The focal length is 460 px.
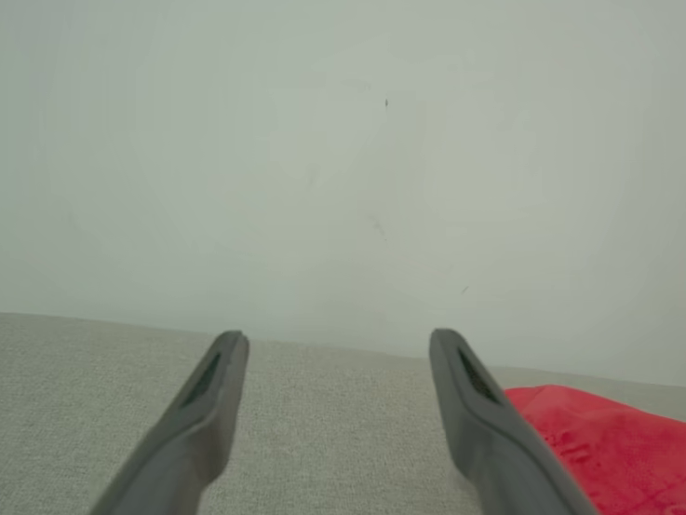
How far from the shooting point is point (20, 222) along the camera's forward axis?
1.993 feet

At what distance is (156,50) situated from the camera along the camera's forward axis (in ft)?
1.860

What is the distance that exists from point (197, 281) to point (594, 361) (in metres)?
0.684

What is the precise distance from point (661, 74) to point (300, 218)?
1.792ft

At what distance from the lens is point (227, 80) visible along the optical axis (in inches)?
23.21

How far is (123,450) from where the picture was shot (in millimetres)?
262

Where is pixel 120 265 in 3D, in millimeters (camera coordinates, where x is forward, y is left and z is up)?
(647, 318, -12)

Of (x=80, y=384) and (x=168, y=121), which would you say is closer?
(x=80, y=384)

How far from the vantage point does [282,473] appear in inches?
10.43

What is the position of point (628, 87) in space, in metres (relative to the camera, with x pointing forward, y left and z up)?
(0.661, -0.399, 0.239)

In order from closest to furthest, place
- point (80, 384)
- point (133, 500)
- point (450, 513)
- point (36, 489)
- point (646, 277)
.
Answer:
1. point (133, 500)
2. point (36, 489)
3. point (450, 513)
4. point (80, 384)
5. point (646, 277)

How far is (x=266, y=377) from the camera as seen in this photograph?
1.198 feet

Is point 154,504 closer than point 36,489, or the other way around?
point 154,504

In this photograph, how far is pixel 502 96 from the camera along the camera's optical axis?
0.643m

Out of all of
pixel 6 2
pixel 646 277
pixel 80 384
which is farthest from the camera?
pixel 646 277

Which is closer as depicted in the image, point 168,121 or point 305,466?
point 305,466

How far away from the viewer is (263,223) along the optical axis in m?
0.653

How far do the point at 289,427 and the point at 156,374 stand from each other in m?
0.116

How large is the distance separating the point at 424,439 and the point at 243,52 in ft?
1.636

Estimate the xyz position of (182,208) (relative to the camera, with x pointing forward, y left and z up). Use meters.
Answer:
(0.632, 0.222, 0.068)

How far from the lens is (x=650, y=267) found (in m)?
0.762

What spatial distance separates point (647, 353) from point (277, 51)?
0.791m

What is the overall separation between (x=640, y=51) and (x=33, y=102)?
2.643 ft
